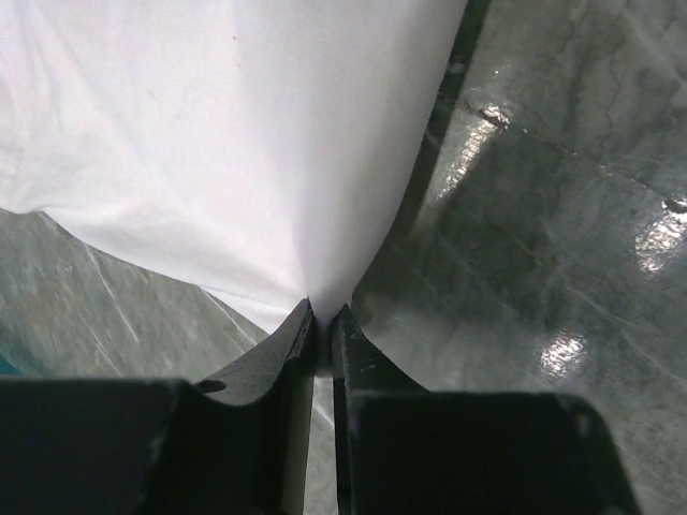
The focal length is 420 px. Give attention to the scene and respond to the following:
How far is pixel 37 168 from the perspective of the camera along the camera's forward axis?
0.222m

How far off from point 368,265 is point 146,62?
11.6 cm

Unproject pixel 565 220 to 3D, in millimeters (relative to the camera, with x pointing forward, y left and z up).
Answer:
(118, -63, 11)

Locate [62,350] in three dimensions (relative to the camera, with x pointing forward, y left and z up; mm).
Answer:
(307, 206, -67)

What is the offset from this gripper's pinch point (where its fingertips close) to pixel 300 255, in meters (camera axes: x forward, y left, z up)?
(0.001, 0.009, 0.019)

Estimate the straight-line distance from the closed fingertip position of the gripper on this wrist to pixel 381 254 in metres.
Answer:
0.028

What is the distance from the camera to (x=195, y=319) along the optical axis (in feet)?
0.710

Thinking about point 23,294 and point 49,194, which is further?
point 23,294

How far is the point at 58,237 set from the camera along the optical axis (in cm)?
25.5

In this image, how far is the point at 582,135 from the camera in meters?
0.109

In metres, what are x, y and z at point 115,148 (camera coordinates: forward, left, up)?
(0.187, 0.102, 0.050)

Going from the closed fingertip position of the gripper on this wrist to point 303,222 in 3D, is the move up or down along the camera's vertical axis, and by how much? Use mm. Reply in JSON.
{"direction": "up", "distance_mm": 31}

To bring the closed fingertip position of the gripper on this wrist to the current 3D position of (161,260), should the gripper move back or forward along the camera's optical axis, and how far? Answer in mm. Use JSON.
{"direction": "forward", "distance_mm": 46}

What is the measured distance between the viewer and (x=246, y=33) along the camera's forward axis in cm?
13.4

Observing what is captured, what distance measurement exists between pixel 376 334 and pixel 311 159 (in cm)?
7.1

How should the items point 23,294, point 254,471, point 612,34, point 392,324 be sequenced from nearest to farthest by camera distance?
1. point 254,471
2. point 612,34
3. point 392,324
4. point 23,294

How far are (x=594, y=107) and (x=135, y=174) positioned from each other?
0.176 m

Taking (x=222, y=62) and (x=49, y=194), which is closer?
(x=222, y=62)

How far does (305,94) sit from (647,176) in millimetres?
97

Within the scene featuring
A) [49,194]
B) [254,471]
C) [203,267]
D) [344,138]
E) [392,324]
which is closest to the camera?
[254,471]

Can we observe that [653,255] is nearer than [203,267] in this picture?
Yes

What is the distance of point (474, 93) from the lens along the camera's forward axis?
4.64 inches

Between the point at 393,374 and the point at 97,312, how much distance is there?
9.62 inches

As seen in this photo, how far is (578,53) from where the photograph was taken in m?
0.103

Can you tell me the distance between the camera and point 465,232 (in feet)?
0.436

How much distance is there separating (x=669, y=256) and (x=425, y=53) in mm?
84

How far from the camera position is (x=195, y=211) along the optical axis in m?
0.176
